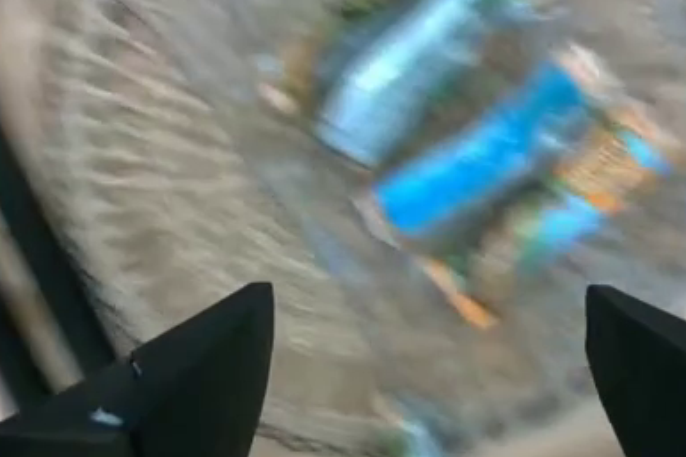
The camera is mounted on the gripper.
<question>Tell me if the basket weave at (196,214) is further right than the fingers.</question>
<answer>no</answer>
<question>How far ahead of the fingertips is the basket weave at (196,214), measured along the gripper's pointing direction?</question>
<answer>That'd be 8.6 in.</answer>
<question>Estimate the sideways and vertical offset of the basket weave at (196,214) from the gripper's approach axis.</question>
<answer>It's 4.6 in left and 2.5 in down in the gripper's frame.</answer>
